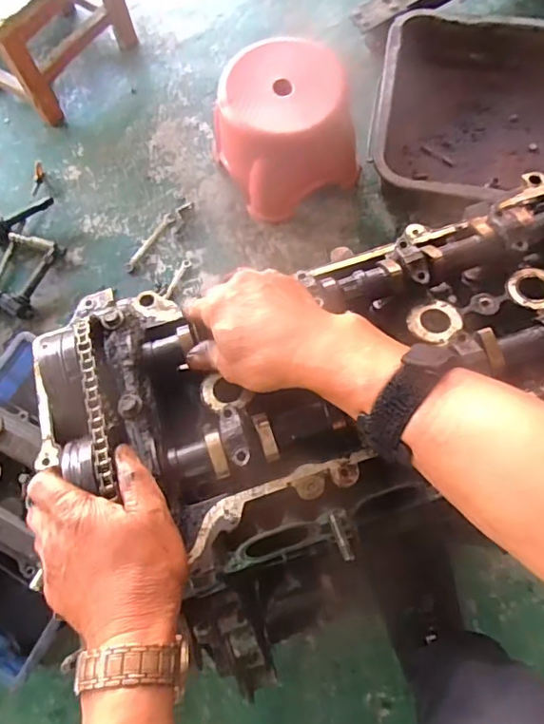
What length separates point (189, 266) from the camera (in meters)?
1.018

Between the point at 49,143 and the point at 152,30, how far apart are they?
349 millimetres

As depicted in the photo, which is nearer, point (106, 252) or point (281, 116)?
point (281, 116)

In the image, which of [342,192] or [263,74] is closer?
[263,74]

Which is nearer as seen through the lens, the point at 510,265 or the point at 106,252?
the point at 510,265

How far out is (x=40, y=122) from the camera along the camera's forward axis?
43.98 inches

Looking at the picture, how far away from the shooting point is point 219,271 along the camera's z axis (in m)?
1.016

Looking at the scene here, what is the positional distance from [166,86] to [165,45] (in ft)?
0.353

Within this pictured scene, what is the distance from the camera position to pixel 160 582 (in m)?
0.300

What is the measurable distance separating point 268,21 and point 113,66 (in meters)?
0.384

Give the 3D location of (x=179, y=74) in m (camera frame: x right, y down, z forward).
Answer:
(-0.198, -0.615, 1.133)

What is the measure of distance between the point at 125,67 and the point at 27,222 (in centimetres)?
41.8

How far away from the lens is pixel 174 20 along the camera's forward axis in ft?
3.966

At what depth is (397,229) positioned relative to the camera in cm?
101.8

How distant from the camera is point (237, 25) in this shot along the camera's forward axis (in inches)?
48.31

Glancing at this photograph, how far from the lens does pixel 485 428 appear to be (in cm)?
24.5

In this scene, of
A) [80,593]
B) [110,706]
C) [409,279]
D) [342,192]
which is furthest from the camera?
[342,192]

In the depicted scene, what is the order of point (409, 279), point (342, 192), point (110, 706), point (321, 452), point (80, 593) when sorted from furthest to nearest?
point (342, 192) > point (409, 279) > point (321, 452) > point (80, 593) > point (110, 706)

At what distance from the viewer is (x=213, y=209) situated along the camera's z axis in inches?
42.10

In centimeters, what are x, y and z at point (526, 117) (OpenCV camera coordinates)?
(51.3, -49.4, 106.8)

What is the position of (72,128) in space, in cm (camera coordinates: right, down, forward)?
(-42.3, -49.6, 112.6)

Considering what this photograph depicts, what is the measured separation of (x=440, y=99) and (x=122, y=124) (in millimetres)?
665

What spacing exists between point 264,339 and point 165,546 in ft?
0.447
